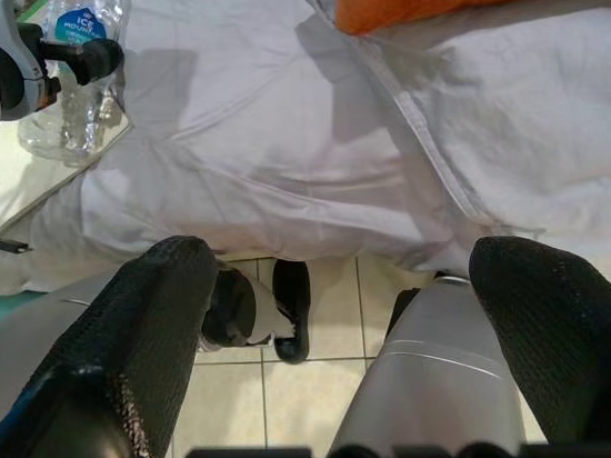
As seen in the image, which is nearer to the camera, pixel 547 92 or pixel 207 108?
pixel 547 92

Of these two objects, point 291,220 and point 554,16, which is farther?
point 291,220

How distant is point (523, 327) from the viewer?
8.1 centimetres

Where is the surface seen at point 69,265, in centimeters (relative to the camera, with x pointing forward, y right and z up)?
(46.8, -24.2, -3.7)

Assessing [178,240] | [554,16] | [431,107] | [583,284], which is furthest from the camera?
[431,107]

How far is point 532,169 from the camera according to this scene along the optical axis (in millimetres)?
266

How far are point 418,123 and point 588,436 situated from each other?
25.2 centimetres

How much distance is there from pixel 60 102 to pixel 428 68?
31.7 centimetres

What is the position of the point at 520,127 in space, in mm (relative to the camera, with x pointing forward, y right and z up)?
(257, 124, 59)

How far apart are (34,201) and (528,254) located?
1.407 feet

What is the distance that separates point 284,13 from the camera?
1.149 feet

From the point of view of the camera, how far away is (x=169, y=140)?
37.2cm

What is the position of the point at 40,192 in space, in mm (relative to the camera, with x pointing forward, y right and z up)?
(402, -234, 32)

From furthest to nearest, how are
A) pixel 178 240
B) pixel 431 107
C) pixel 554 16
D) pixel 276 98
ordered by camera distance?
1. pixel 276 98
2. pixel 431 107
3. pixel 554 16
4. pixel 178 240

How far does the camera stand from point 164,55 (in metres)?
0.378

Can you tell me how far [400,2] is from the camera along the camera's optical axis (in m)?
0.229

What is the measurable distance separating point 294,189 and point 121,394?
30.8cm

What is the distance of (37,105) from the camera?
315 mm

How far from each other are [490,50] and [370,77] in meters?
0.096

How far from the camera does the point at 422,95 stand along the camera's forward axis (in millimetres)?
281

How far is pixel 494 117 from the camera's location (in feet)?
0.855

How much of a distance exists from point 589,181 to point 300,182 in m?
0.198

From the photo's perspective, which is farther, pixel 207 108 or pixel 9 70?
pixel 207 108
